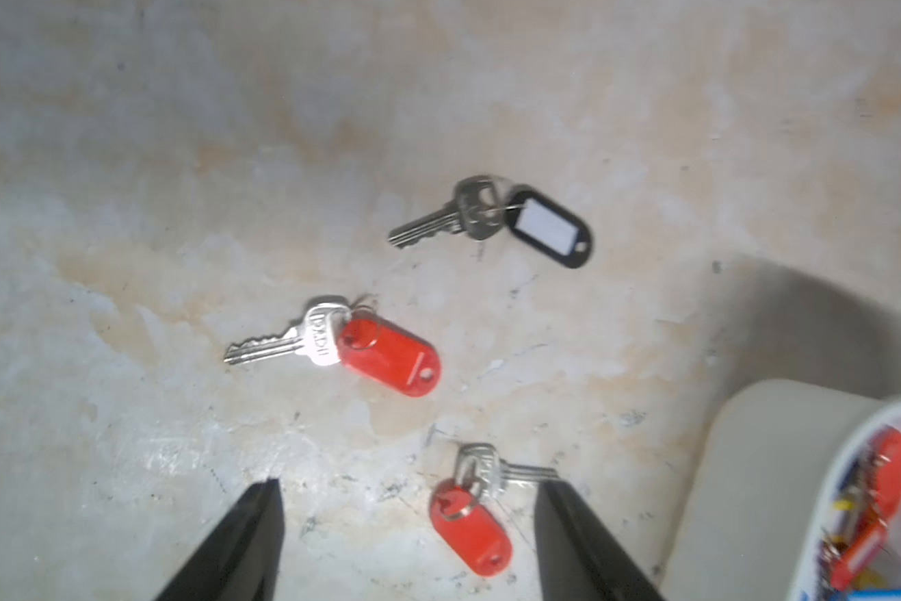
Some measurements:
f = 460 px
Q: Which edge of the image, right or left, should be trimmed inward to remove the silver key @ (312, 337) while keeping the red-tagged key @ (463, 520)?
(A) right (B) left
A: B
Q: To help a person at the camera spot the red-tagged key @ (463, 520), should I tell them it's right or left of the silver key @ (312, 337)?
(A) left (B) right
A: B
